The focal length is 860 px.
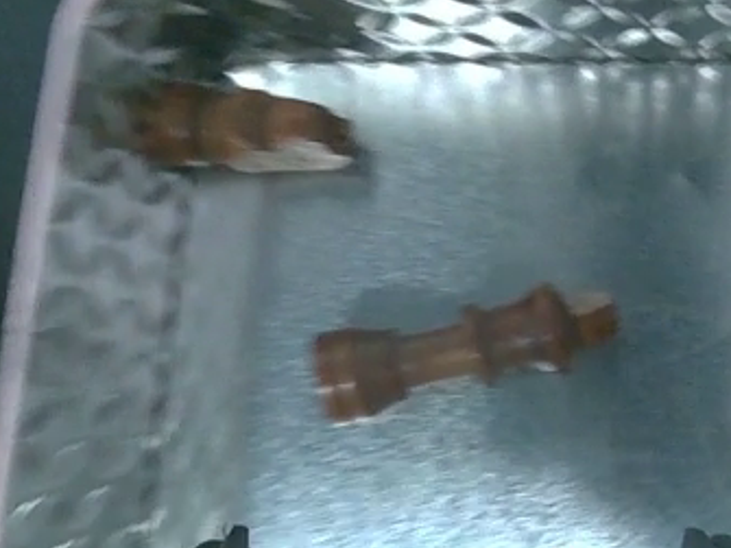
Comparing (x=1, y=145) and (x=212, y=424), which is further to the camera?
(x=1, y=145)

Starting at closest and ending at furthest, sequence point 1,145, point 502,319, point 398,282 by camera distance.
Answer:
point 502,319 < point 398,282 < point 1,145

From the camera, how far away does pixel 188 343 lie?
18.2cm

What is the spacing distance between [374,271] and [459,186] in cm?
2.4

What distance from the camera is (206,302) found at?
0.182 m

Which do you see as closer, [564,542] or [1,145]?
[564,542]

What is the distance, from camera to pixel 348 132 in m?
0.166

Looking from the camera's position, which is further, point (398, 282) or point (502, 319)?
point (398, 282)

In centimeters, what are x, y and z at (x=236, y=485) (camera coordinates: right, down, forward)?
(-2.5, 4.3, 17.4)

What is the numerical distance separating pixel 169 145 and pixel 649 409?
10.4cm

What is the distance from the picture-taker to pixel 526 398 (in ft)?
0.522

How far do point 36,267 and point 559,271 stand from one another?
0.091 m

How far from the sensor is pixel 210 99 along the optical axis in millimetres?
170

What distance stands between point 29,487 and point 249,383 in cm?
4.9

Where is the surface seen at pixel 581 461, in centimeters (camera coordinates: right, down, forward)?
(4.0, 3.5, 15.4)

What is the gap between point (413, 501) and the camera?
0.163m

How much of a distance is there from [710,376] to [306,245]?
0.271ft

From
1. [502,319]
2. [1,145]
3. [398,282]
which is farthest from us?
[1,145]

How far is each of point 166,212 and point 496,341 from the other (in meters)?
0.074

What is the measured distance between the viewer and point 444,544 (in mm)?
160

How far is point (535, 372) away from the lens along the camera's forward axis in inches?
6.26

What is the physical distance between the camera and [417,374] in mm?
152

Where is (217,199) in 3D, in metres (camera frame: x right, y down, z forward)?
(-0.031, -0.016, 0.184)
